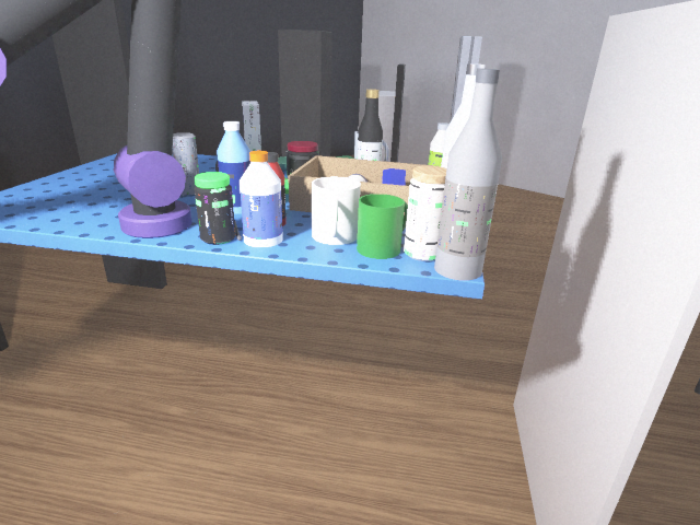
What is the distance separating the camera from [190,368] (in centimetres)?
172.7

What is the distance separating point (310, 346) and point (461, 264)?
4.186 ft

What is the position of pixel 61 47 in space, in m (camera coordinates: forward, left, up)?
(1.828, 1.161, 0.866)

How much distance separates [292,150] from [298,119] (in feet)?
4.335

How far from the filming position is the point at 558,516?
1.052m

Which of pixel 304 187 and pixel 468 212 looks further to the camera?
pixel 304 187

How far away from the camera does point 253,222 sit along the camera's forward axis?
2.541 feet

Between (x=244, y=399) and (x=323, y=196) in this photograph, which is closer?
(x=323, y=196)

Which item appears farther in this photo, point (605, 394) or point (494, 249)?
point (494, 249)

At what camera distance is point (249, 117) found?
1.114m

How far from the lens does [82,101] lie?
1909mm

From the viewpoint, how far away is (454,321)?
6.839ft

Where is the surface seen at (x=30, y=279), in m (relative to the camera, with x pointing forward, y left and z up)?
(2.306, 1.625, -0.086)

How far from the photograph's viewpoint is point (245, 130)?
112.5 cm

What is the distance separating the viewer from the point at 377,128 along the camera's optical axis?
42.23 inches

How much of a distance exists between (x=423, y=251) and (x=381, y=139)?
441 millimetres

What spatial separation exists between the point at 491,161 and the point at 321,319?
152.0 cm

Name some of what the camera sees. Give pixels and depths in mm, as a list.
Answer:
- bottle (260,202): 758 mm
- mug (335,209): 754 mm
- jar (214,208): 762 mm
